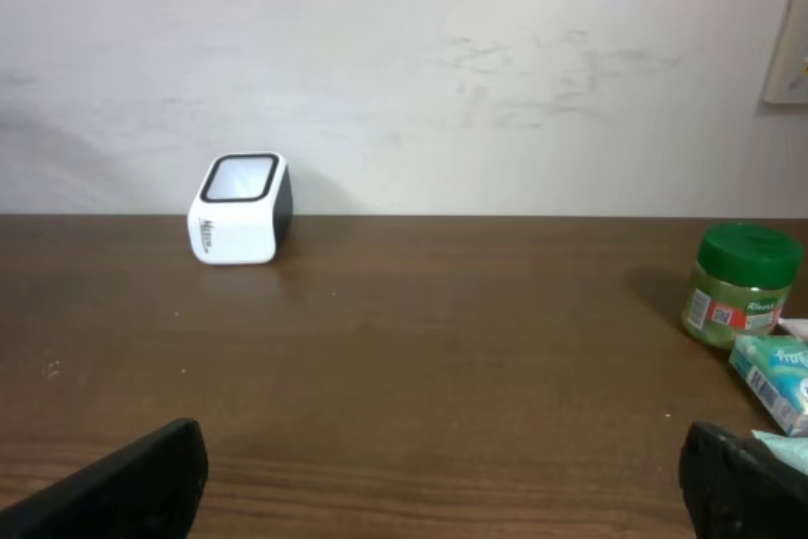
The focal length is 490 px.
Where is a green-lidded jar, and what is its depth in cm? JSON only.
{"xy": [748, 255], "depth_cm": 34.8}
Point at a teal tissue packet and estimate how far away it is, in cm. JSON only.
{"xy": [789, 373], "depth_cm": 30.8}
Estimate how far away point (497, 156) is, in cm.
59.2
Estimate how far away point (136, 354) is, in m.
0.393
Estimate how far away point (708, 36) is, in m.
0.514
